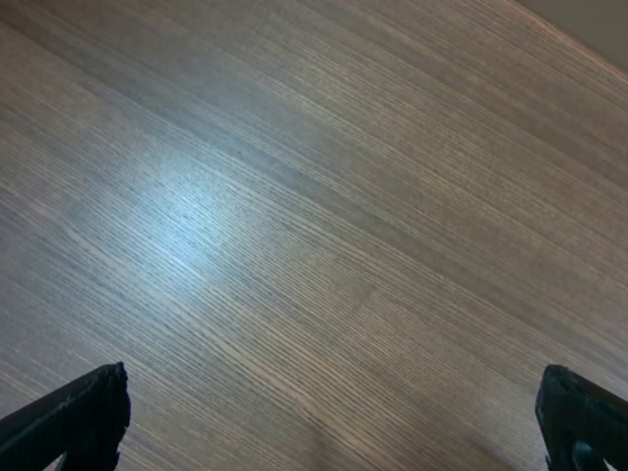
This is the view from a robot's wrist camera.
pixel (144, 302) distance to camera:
11.7 inches
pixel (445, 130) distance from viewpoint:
13.3 inches
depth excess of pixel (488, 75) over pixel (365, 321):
2.1 inches
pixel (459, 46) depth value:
14.1 inches
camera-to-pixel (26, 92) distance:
13.0 inches
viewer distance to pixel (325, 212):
12.5 inches
